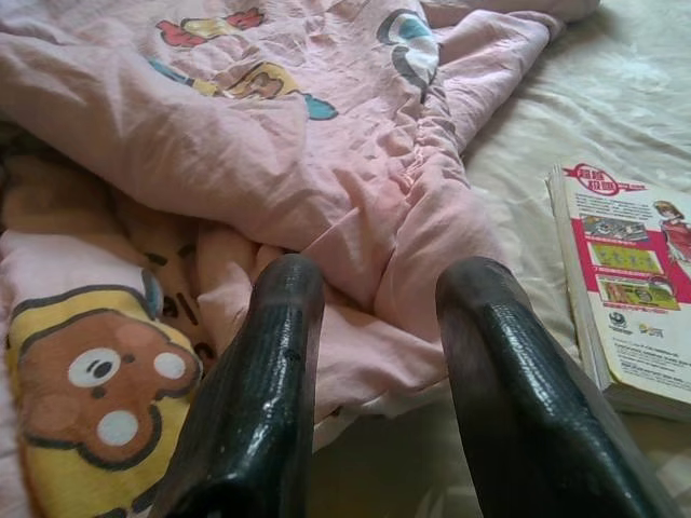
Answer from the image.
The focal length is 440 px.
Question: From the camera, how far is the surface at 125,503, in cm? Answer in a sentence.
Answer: From the lens, the surface at 125,503 is about 10.9 centimetres away.

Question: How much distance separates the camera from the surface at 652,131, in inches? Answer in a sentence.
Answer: The estimated depth of the surface at 652,131 from the camera is 17.4 inches.

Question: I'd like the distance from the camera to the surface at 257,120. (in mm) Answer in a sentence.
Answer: From the lens, the surface at 257,120 is about 213 millimetres away.

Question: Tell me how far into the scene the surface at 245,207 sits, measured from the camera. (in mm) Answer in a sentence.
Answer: The surface at 245,207 lies at roughly 176 millimetres from the camera.

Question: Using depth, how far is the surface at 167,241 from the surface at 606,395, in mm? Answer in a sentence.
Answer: The distance from the surface at 167,241 to the surface at 606,395 is 228 millimetres.

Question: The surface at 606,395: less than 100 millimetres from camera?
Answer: nope

